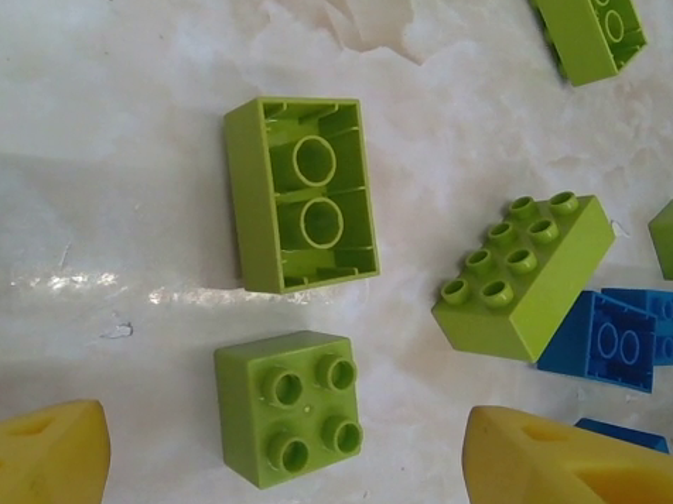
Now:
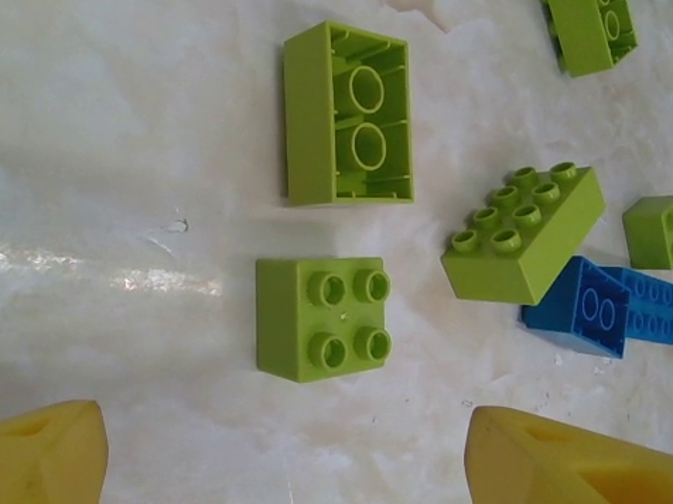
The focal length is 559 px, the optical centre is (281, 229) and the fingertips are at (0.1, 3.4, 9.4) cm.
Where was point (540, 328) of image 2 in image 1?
[552, 370]
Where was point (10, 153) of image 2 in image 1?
out of view
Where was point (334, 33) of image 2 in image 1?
[269, 108]
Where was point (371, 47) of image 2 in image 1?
[318, 110]
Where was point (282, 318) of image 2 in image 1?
[240, 417]
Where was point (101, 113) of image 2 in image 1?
[23, 229]
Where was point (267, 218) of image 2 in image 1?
[223, 303]
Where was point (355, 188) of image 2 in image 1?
[312, 267]
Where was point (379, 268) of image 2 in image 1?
[345, 353]
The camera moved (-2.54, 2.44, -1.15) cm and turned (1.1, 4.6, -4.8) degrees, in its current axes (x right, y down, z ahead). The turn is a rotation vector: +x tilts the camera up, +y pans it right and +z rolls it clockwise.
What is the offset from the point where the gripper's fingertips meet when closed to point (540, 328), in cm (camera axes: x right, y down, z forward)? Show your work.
In image 1: (552, 370)
Lens distortion: small
Corrected for the turn = (552, 370) rotated by (-1.1, -4.6, 4.8) degrees = (487, 396)
Shift in y = 396 - 328 = 68 px
Pixels from centre = 396 - 229 = 167 px
Depth = (focal length * move down - pixels from centre * move ahead) / shift = (559 * 2.44 - 167 * (-1.15)) / 68 = (1363.96 - (-192.05)) / 68 = 1556.01 / 68 = 22.9 cm
Right of the camera: about 10.7 cm
Down from the camera: about 4.1 cm
Offset = (right, down, depth) - fingertips = (10.7, 4.1, 22.9) - (0.1, 3.4, 9.4) = (10.6, 0.7, 13.5) cm
Would the fingertips close on that exact spot? no
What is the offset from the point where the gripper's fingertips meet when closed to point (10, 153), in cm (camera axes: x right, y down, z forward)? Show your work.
In image 1: out of view, so can't triangulate
Depth by eye: about 12.0 cm
Right of the camera = (x - centre x) * depth / focal length = (10 - 281) * 12.0 / 559 = -5.8 cm
Down from the camera = (y - centre y) * depth / focal length = (153 - 229) * 12.0 / 559 = -1.6 cm
Offset = (right, down, depth) - fingertips = (-5.8, -1.6, 12.0) - (0.1, 3.4, 9.4) = (-5.9, -5.0, 2.6) cm
Would the fingertips close on that exact spot? no
